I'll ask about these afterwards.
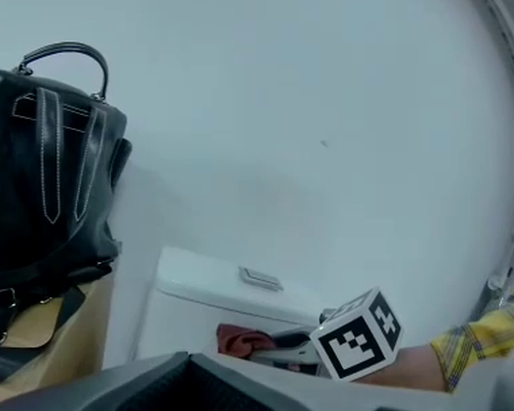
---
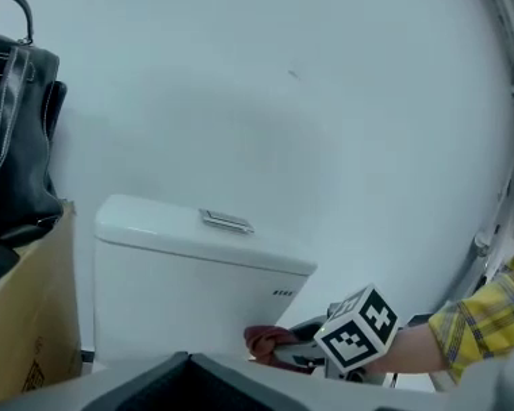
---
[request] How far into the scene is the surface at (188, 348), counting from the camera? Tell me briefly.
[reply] Roughly 30.2 centimeters.
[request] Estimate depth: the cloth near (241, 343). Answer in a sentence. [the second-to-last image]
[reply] The cloth near (241, 343) sits about 25.1 centimeters away.
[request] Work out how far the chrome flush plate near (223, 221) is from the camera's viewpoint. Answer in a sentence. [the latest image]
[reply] Its depth is about 30.8 centimeters.
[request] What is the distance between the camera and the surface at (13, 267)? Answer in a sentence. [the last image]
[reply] The camera is 12.4 centimeters from the surface at (13, 267).
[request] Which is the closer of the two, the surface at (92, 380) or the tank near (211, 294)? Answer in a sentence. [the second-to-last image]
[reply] The nearer one is the surface at (92, 380).
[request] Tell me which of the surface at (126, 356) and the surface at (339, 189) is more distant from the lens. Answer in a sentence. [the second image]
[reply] The surface at (339, 189) is further away.
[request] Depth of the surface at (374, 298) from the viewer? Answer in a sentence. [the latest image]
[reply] It's 23.6 centimeters away.
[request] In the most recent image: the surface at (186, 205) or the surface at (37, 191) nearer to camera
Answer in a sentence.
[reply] It's the surface at (37, 191).
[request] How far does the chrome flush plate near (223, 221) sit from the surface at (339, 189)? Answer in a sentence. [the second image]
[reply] It's about 40.8 centimeters.
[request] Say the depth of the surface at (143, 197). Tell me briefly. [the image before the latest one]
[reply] Depth: 41.4 centimeters.
